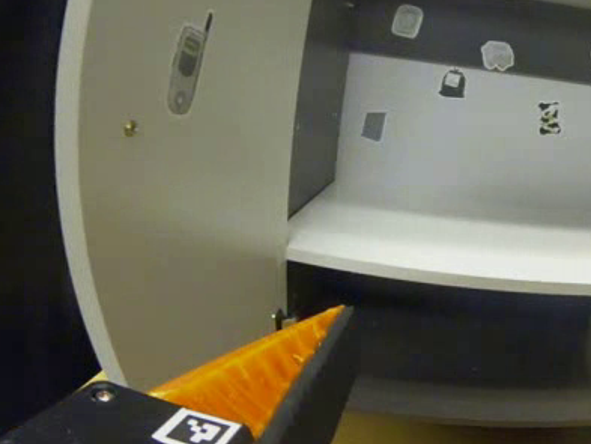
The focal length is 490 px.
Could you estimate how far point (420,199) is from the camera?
around 62 cm
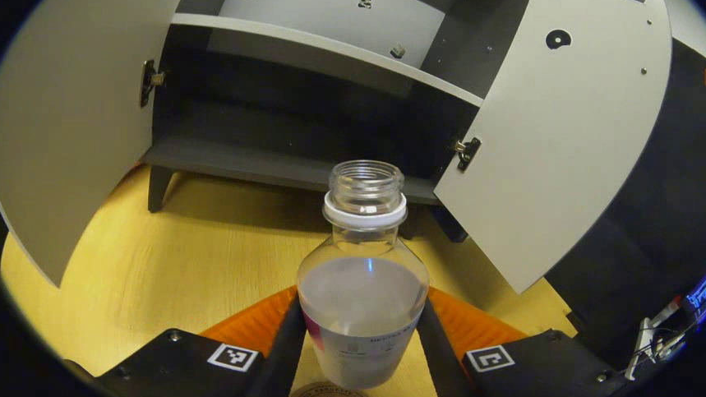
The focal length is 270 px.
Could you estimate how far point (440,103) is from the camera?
around 41 cm
